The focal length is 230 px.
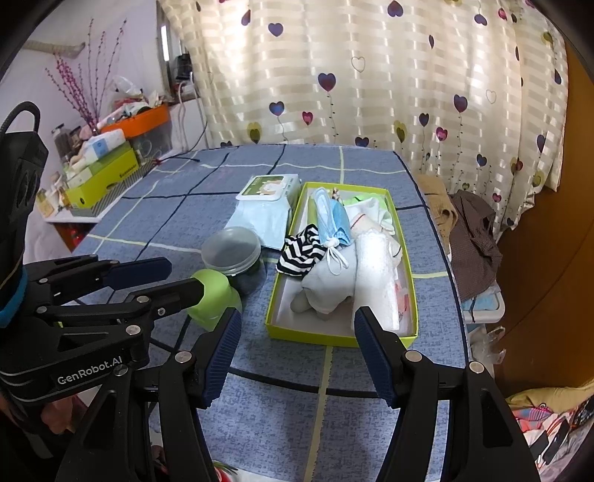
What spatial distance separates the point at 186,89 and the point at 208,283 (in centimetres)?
87.2

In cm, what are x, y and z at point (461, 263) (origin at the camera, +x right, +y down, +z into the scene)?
(51.7, 3.4, 57.9)

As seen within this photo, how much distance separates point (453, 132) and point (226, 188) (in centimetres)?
75.9

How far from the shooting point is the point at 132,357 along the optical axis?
7.0 centimetres

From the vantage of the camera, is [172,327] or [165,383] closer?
[165,383]

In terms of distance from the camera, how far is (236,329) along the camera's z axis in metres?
0.108

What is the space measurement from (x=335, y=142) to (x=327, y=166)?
0.859ft

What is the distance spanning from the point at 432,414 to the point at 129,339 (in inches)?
4.32

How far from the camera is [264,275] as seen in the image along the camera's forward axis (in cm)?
28.6

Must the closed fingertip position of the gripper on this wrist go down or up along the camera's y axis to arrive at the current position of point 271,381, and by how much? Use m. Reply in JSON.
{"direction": "down", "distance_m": 0.090}

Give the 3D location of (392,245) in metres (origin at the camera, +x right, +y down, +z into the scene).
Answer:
(0.118, -0.008, 0.262)

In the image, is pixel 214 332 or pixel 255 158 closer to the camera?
pixel 214 332

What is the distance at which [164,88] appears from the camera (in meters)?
0.625

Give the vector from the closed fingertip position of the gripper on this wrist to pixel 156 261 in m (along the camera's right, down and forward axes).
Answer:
(-0.110, -0.029, 0.025)

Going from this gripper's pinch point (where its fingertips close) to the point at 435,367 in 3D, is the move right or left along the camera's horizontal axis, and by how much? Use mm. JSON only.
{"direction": "right", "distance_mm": 50}

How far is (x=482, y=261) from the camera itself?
58.5 cm

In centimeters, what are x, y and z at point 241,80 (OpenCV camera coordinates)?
(-17.0, -53.7, 55.3)

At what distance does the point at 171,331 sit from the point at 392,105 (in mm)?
794

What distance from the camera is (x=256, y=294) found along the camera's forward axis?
277mm

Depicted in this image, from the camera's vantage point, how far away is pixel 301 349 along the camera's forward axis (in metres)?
0.224

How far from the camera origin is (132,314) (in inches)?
3.39

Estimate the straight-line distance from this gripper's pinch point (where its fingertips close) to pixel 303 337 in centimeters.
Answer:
9.9

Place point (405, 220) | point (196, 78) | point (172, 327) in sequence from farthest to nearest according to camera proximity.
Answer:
point (196, 78) → point (405, 220) → point (172, 327)

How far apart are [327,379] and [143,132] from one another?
3.002ft

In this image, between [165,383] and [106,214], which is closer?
[165,383]

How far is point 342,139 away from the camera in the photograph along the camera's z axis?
69.1 cm

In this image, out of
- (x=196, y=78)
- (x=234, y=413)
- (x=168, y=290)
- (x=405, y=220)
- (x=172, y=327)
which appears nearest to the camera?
(x=168, y=290)
